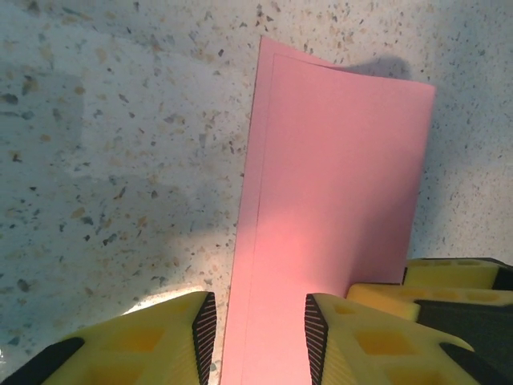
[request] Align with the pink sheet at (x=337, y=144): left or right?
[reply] right
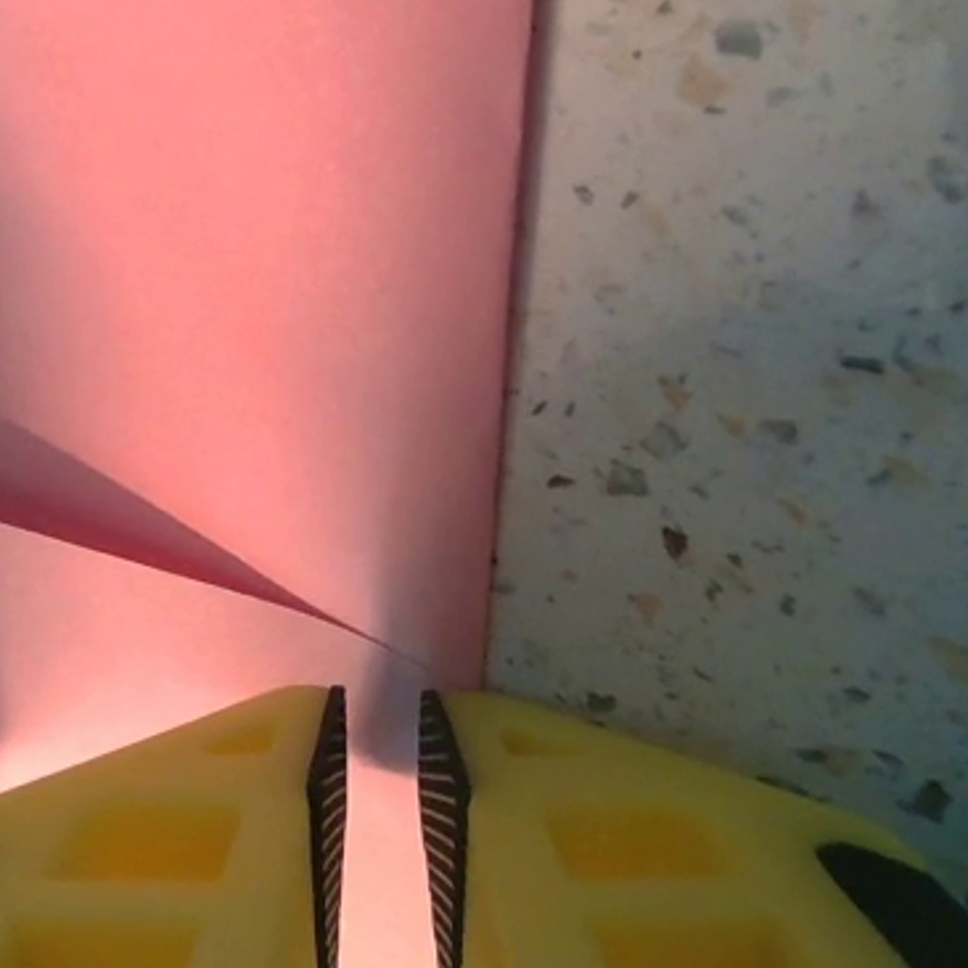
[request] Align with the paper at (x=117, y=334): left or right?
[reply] left
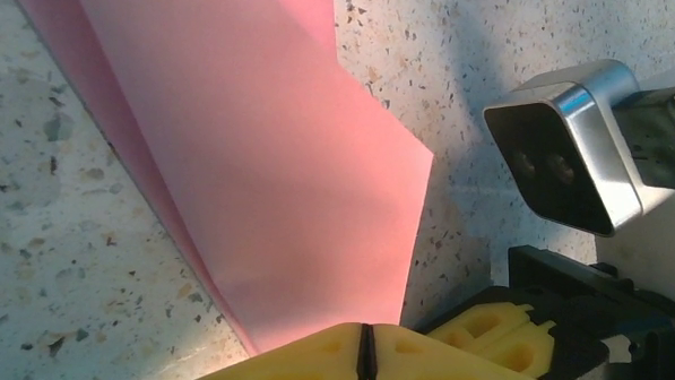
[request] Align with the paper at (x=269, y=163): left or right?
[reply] left
